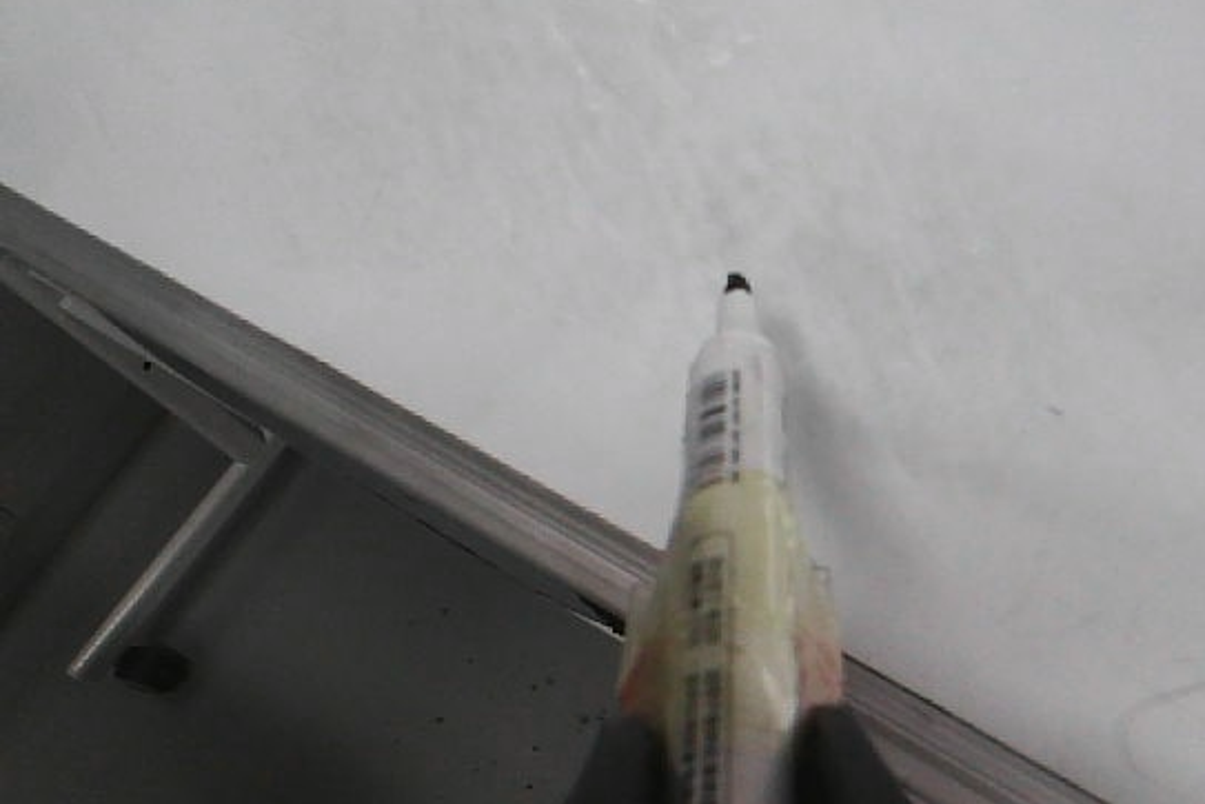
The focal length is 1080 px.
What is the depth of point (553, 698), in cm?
111.2
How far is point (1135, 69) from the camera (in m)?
0.159
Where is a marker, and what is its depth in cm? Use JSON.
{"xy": [733, 634], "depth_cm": 11.6}
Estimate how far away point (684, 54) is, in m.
0.194
